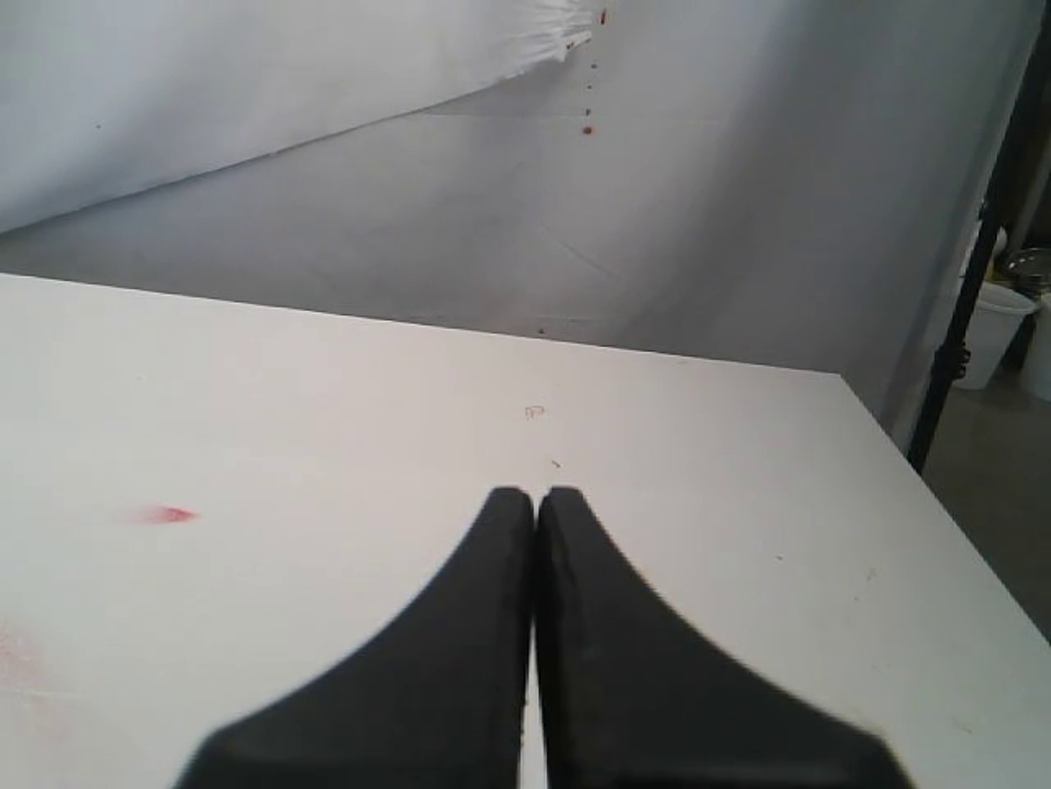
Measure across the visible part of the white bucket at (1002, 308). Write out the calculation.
True size ≈ 32.3 cm
Opposite edges: (980, 388), (1010, 289)
Size in pixels = √((1010 − 980)² + (388 − 289)²) = 103 px
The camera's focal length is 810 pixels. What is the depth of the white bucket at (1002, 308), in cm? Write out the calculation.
Depth = focal length × true size / size in pixels = 810 × 32.3 / 103 = 254.0 cm
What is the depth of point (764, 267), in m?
0.997
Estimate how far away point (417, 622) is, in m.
0.078
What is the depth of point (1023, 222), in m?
3.388
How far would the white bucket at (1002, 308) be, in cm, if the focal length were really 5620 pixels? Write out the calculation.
Depth = focal length × true size / size in pixels = 5620 × 32.3 / 103 = 1762.4 cm
